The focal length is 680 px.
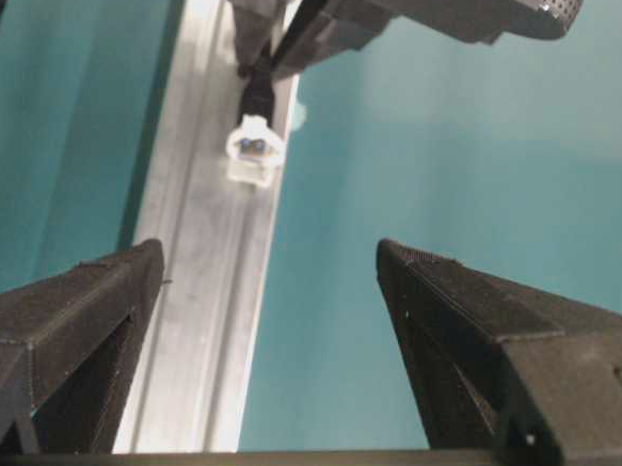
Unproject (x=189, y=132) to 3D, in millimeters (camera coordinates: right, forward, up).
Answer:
(-55, 303, 45)

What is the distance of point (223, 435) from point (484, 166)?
0.616 ft

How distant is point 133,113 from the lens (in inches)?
12.69

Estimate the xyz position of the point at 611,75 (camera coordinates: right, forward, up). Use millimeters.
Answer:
(168, 382, 88)

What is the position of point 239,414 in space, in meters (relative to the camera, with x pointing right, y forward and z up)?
(-0.031, 0.294, -0.078)

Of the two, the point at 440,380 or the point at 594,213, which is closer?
the point at 440,380

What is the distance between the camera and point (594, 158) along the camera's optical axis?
36.8 centimetres

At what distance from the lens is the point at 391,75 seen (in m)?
0.356

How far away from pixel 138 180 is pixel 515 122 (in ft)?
0.654

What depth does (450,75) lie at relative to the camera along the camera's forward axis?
363 millimetres

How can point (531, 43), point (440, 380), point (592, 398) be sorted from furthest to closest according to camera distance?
1. point (531, 43)
2. point (440, 380)
3. point (592, 398)

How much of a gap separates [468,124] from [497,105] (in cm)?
2.1

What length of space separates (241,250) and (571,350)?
231mm

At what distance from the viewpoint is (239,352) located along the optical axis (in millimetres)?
297

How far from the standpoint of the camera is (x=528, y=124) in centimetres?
36.6

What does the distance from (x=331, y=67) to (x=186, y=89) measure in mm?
83

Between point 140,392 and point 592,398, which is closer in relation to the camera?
point 592,398

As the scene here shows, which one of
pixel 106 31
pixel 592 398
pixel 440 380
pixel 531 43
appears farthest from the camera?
pixel 531 43

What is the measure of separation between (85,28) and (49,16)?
0.018 m

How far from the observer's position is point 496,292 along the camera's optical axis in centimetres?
10.5

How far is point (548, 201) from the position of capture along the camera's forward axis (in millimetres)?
358

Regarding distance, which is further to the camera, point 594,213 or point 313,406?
point 594,213

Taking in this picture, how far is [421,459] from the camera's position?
0.232ft
